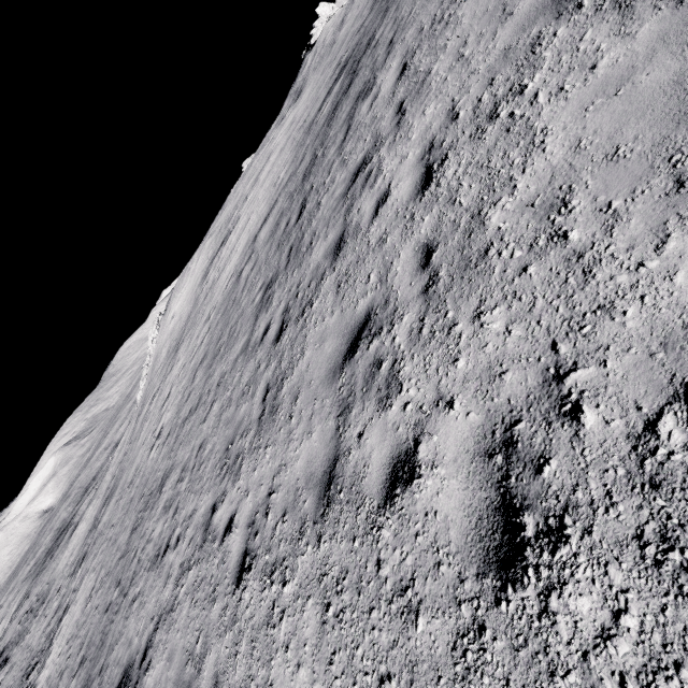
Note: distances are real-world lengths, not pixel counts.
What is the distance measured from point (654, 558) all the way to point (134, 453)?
2653cm

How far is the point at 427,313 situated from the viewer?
3520mm

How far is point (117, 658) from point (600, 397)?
39.4 feet

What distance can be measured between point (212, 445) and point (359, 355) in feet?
19.0

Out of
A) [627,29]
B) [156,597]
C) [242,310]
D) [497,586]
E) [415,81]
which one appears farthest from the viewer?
[242,310]

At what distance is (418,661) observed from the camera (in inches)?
89.9

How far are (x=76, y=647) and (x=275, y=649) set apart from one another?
16.7 m

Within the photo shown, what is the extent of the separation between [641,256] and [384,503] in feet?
8.54

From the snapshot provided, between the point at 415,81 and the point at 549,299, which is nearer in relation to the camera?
the point at 549,299

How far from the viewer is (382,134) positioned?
21.5 feet

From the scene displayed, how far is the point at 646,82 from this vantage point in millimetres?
2449

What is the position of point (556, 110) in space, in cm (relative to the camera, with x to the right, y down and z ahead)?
(190, -209, 308)

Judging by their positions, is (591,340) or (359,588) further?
(359,588)

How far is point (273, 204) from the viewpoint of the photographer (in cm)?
1449

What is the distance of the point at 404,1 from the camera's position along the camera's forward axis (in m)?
9.39

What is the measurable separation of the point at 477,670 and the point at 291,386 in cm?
423

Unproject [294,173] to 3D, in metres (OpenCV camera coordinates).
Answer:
(-1.95, -6.64, 13.41)

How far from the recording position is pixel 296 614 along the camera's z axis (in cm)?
348

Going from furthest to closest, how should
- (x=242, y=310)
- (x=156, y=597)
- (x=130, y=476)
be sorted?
1. (x=130, y=476)
2. (x=242, y=310)
3. (x=156, y=597)

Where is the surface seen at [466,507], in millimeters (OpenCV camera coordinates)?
(853, 1146, 2404)

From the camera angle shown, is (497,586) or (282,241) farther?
(282,241)

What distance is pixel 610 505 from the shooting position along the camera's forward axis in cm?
177

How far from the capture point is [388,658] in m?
2.47
